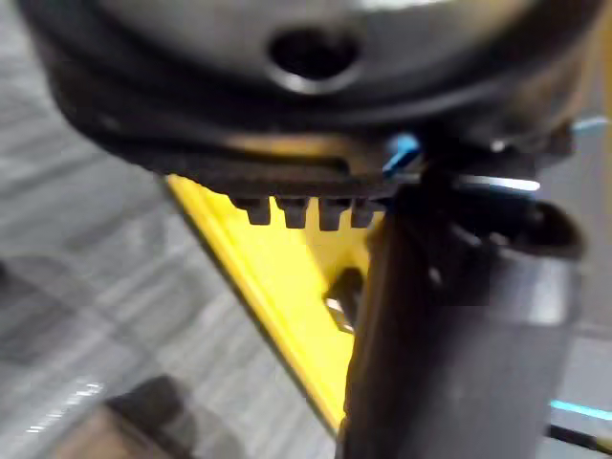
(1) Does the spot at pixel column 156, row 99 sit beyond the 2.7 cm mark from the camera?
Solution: yes
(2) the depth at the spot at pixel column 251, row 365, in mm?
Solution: 825 mm
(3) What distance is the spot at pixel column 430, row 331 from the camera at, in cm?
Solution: 4.7 cm
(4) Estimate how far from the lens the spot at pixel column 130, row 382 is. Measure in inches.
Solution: 23.8 in
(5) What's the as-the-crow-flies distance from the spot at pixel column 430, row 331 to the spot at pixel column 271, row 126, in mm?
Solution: 43 mm
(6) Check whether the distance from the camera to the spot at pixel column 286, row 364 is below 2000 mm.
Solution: yes
